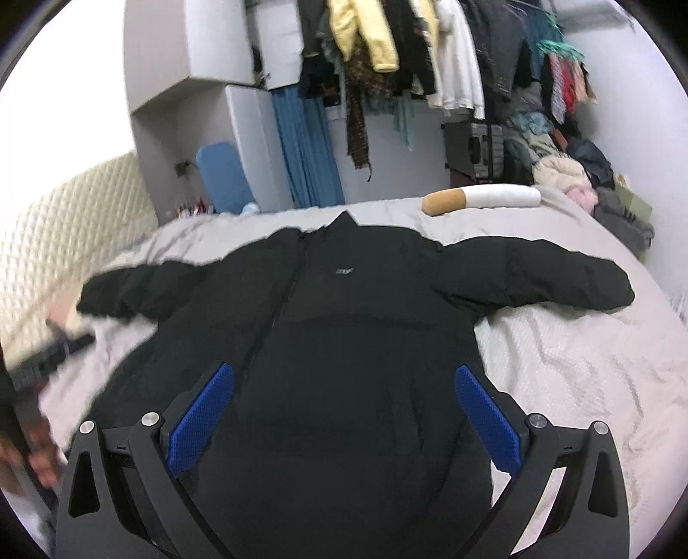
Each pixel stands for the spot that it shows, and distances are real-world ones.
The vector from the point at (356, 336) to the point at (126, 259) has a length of 0.911 m.
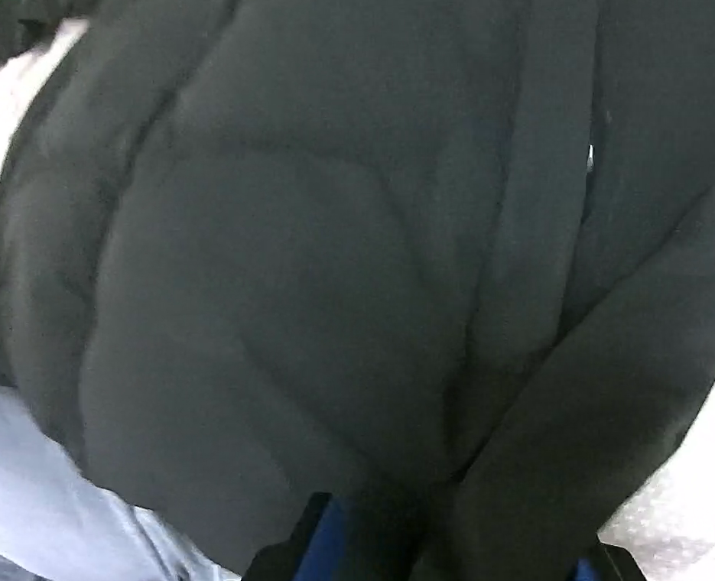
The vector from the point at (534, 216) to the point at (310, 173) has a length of 0.070 m.
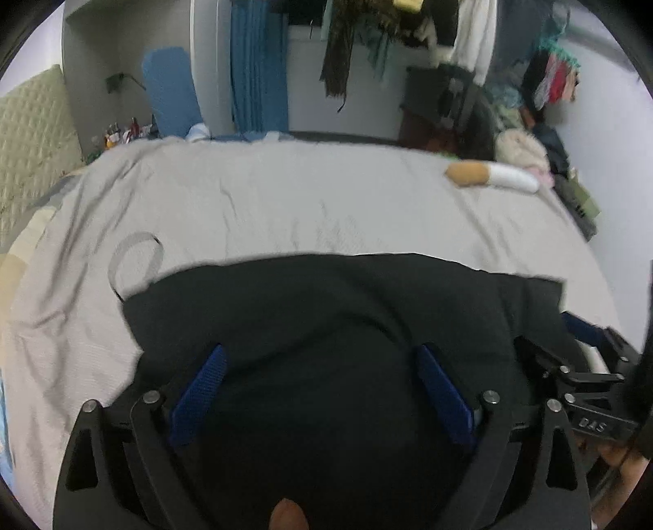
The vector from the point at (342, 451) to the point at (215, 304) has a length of 0.102 m.
